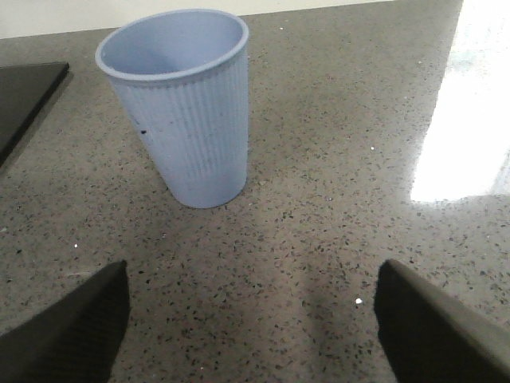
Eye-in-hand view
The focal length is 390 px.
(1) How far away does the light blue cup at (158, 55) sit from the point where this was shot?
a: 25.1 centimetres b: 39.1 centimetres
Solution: a
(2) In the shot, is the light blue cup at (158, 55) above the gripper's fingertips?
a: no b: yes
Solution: b
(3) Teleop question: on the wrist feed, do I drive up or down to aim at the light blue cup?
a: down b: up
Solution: b
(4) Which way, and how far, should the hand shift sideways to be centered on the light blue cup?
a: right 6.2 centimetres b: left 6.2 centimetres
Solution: b
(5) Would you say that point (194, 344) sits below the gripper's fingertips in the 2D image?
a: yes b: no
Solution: a
